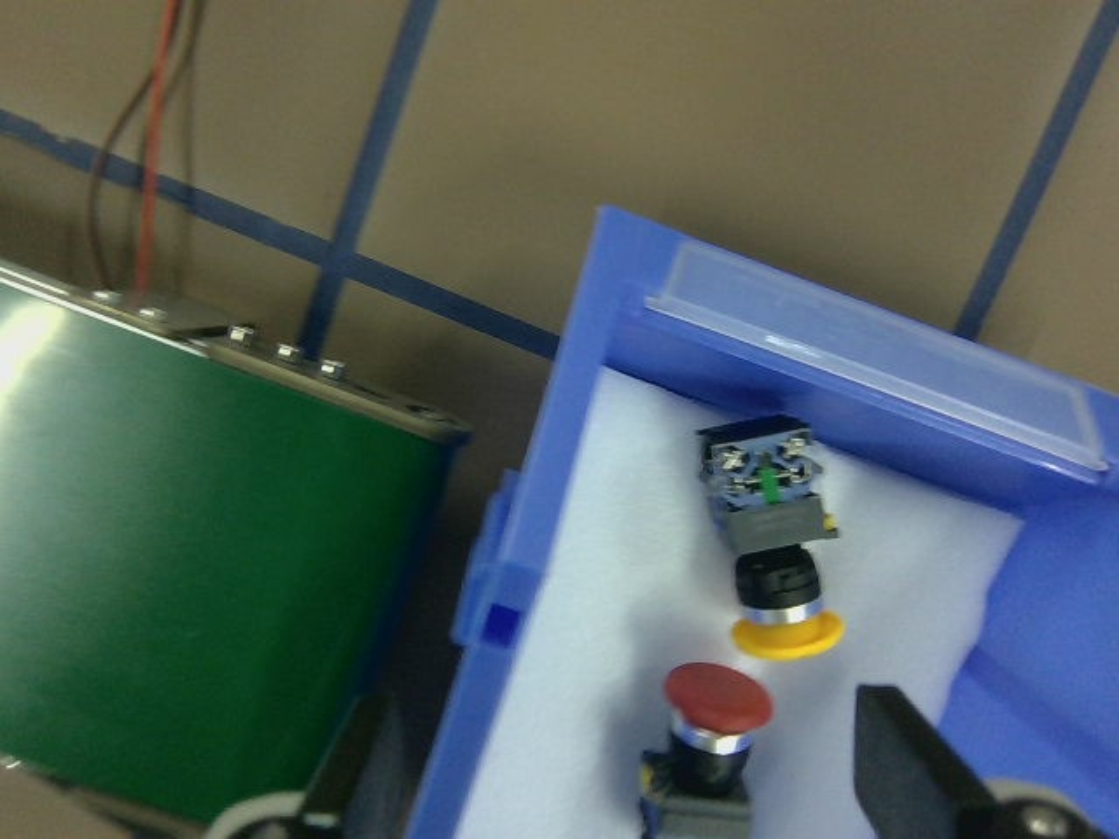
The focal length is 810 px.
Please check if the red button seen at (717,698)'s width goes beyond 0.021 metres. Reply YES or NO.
YES.
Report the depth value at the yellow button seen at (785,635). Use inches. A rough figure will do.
11 inches.
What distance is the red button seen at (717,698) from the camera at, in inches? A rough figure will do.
11 inches.
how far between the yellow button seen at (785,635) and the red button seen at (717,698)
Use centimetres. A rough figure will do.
3 centimetres.
